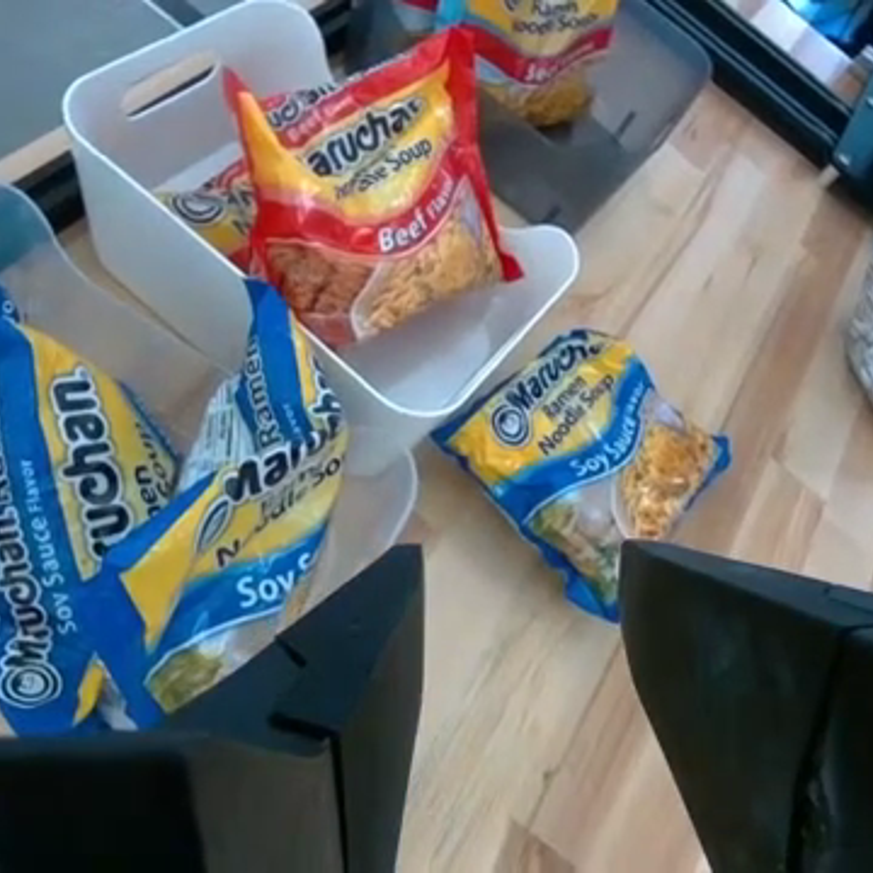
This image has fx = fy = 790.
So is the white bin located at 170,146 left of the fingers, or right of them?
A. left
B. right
A
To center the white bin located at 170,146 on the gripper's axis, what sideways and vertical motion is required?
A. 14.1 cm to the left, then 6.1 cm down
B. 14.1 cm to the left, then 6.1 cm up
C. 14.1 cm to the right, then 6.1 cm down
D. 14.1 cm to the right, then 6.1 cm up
B
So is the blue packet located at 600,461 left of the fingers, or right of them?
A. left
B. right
B
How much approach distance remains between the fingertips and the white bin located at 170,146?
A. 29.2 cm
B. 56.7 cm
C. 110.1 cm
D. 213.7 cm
A
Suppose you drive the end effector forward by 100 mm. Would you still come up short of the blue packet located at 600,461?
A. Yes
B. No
A
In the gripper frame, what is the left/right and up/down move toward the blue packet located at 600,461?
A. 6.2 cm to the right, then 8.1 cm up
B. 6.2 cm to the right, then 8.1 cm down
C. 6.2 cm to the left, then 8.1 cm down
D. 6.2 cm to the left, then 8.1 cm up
B
